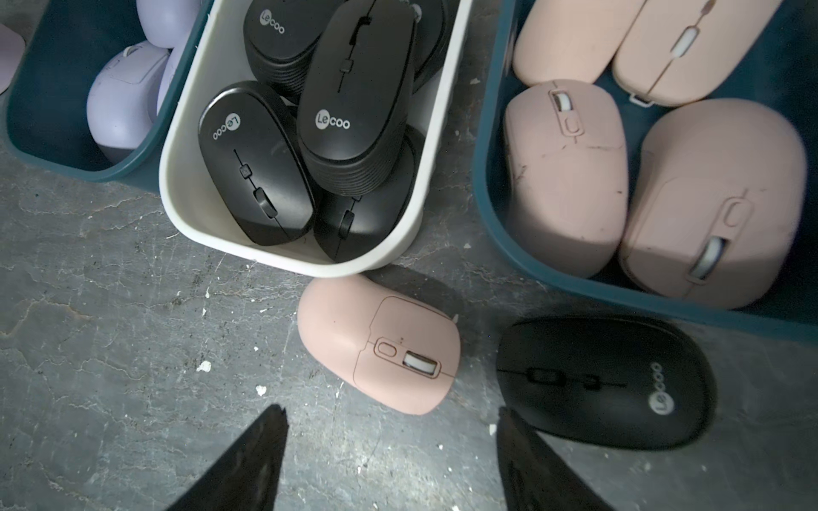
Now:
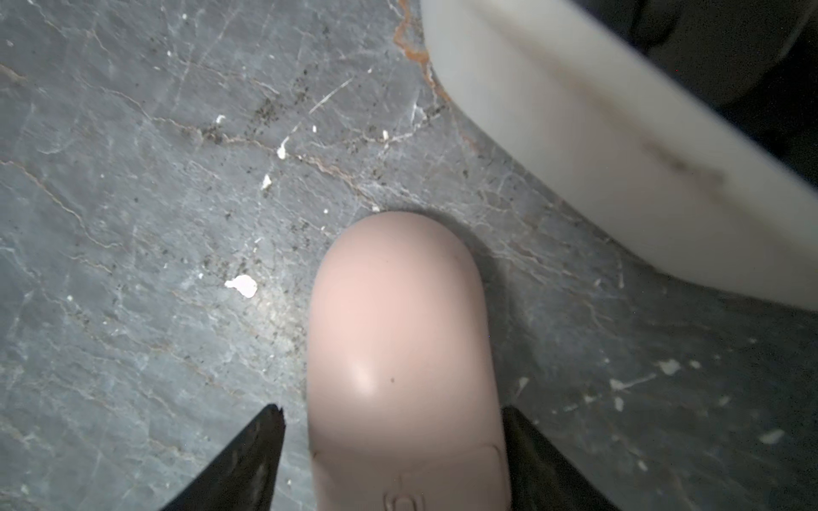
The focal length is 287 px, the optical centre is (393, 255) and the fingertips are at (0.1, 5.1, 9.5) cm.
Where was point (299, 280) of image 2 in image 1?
[229, 351]
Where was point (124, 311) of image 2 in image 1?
[152, 409]
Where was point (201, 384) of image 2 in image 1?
[196, 430]
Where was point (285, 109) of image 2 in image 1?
[204, 275]
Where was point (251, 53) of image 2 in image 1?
[185, 259]
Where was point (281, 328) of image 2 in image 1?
[226, 379]
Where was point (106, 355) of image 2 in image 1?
[148, 438]
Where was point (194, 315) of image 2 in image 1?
[185, 394]
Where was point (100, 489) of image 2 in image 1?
out of view
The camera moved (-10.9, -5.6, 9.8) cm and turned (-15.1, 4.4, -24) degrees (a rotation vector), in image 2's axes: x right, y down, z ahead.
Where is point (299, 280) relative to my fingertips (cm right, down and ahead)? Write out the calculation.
Match in image 1: (229, 351)
Lens distortion: small
Corrected for the turn = (229, 351) rotated by (15.1, -4.4, 24) degrees = (192, 196)
Parallax in x = 192 - 299 = -107 px
Pixels from centre = 192 - 393 = -201 px
Depth = (focal length * move right - pixels from centre * move ahead) / parallax = (287 * (-10.9) - (-201) * 9.8) / (-107) = (-3128.3 - (-1969.8)) / (-107) = -1158.5 / (-107) = 10.8 cm
Right of the camera = (x - centre x) * depth / focal length = (299 - 393) * 10.8 / 287 = -3.5 cm
Down from the camera = (y - centre y) * depth / focal length = (280 - 255) * 10.8 / 287 = 0.9 cm
Offset = (right, down, depth) - fingertips = (-3.5, 0.9, 10.8) - (0.1, 5.1, 9.5) = (-3.6, -4.2, 1.3) cm
Between the fingers? no
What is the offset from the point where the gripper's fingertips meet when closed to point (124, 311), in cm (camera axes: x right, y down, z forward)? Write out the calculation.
Match in image 1: (152, 409)
Lens distortion: small, but non-square pixels can throw off triangulation
Depth by eye ~ 11.9 cm
Right of the camera = (x - centre x) * depth / focal length = (124 - 393) * 11.9 / 287 = -11.2 cm
Down from the camera = (y - centre y) * depth / focal length = (311 - 255) * 11.9 / 287 = 2.3 cm
Offset = (right, down, depth) - fingertips = (-11.2, 2.3, 11.9) - (0.1, 5.1, 9.5) = (-11.3, -2.8, 2.4) cm
Between the fingers? no
